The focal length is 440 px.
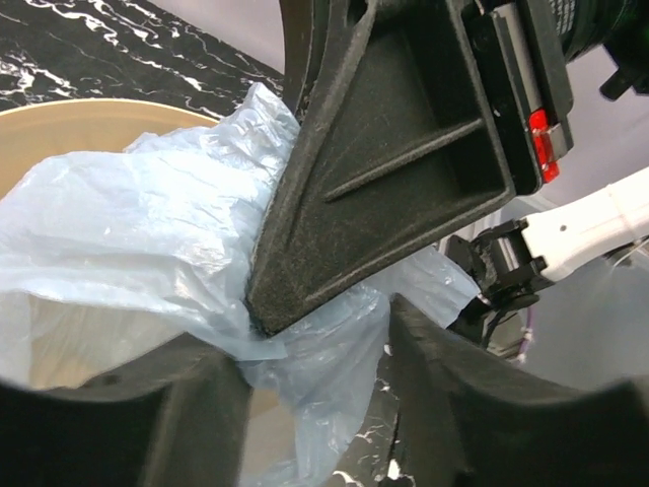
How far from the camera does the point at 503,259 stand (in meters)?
0.455

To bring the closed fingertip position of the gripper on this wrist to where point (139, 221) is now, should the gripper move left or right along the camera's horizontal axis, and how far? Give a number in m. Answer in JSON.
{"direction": "left", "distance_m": 0.046}

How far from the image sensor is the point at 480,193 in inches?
5.07

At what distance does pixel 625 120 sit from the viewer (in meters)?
0.613

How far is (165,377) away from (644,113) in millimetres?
731

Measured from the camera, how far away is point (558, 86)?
0.397ft

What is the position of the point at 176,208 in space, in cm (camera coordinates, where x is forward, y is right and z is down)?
(11.2, -3.7, -0.9)

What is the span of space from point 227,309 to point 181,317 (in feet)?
0.036

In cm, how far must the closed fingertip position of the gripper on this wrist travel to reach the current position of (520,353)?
50.3

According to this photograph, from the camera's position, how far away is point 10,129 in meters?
0.226

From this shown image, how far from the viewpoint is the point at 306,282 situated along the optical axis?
110 millimetres

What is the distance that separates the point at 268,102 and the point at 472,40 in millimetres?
58

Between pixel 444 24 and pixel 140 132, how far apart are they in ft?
0.674

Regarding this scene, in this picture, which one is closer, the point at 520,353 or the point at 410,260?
the point at 410,260

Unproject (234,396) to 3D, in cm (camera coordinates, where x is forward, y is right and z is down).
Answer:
(10.7, -2.2, 3.8)

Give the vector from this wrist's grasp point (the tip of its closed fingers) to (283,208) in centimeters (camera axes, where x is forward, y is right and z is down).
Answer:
(-4.3, -0.9, -2.8)

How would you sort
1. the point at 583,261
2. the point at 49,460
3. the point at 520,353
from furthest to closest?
the point at 520,353 → the point at 583,261 → the point at 49,460

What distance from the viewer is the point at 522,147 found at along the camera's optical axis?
0.121 m

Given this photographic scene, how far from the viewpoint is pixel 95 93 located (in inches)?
21.55

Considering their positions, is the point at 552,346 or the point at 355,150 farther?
the point at 552,346

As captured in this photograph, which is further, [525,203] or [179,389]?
[525,203]

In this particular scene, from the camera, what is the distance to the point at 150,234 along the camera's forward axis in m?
0.109

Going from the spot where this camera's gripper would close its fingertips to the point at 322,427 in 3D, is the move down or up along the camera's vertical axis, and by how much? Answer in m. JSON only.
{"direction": "down", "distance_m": 0.037}

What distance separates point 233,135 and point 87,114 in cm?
16.6

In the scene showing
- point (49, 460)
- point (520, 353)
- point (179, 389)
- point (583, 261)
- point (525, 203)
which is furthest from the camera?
point (525, 203)

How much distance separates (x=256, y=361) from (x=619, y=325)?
727mm

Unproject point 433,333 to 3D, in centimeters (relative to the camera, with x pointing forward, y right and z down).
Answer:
(10.2, 2.6, 2.1)
